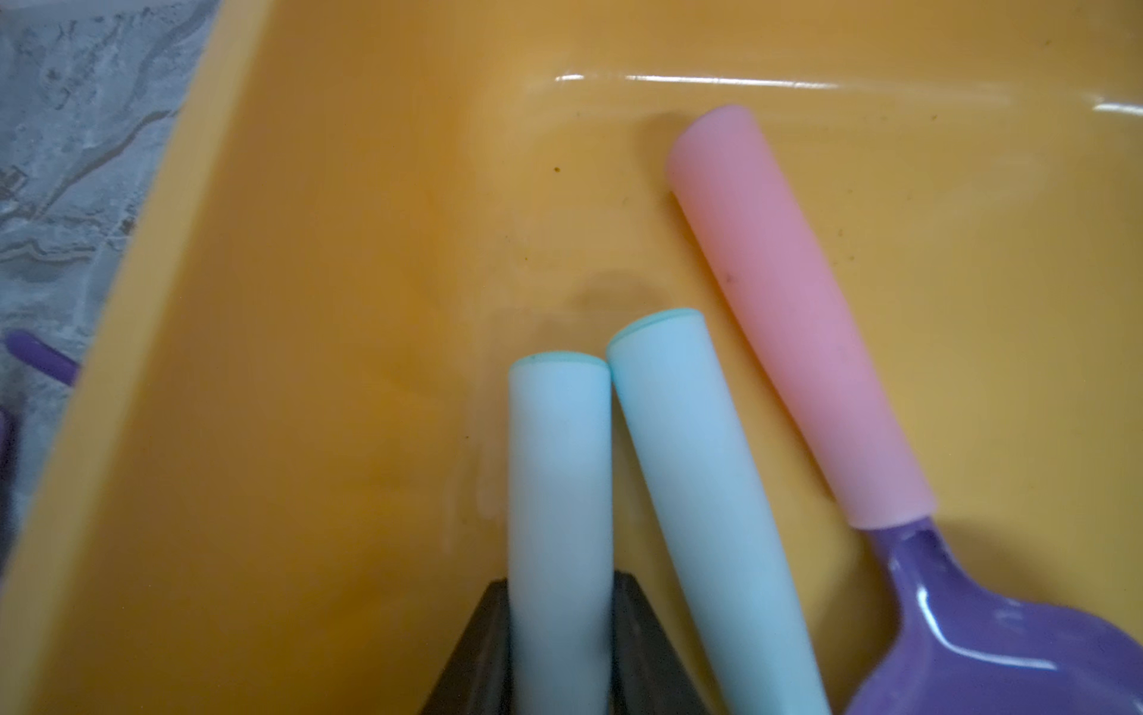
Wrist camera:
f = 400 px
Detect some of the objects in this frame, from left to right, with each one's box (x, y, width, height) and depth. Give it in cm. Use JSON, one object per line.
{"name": "purple spatula pink handle", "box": [667, 105, 268, 425], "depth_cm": 9.2}
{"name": "purple plastic utensil", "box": [668, 106, 475, 609], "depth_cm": 8.2}

